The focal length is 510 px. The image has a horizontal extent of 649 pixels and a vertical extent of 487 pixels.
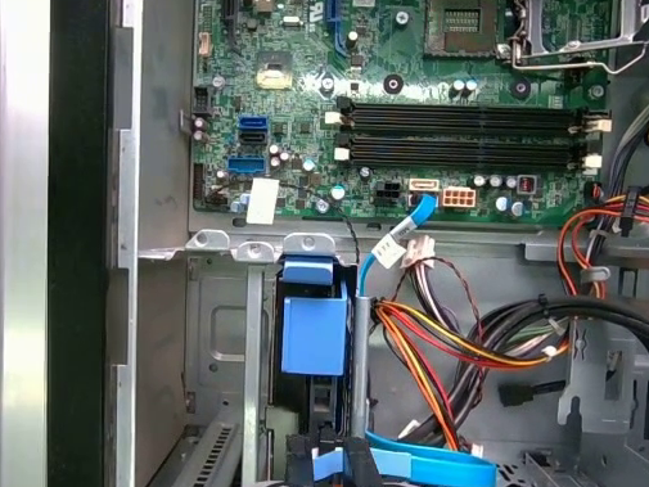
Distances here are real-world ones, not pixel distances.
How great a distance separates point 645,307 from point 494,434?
0.416ft

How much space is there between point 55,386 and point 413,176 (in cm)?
22.3

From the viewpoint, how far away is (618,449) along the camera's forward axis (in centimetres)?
28.0

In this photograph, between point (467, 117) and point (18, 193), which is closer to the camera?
point (467, 117)

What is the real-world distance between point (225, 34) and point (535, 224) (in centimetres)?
22.0

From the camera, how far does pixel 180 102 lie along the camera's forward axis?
0.290 m

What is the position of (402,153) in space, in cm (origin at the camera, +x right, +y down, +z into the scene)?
(4.6, -5.3, 30.5)

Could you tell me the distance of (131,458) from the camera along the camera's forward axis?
16.3 cm

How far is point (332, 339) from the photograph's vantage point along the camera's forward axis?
172mm

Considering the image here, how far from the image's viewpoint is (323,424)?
17.7cm

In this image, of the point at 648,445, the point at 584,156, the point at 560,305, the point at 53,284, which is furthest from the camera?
the point at 648,445

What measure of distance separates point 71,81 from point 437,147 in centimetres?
21.0

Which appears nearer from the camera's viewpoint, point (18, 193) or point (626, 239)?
point (626, 239)

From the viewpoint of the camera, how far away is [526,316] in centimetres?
27.7

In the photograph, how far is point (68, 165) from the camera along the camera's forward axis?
0.507ft

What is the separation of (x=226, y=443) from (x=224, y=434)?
0.014m

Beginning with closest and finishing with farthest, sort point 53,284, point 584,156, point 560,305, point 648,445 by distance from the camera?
point 53,284 → point 560,305 → point 584,156 → point 648,445

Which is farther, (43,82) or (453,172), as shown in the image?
(43,82)

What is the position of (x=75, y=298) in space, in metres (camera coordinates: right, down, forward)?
(-0.079, 0.017, 0.156)

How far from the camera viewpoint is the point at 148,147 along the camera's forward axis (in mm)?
244

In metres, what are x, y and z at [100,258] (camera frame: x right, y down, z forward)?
(-0.071, 0.005, 0.156)

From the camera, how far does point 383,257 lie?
261mm

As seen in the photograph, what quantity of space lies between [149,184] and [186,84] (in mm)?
84
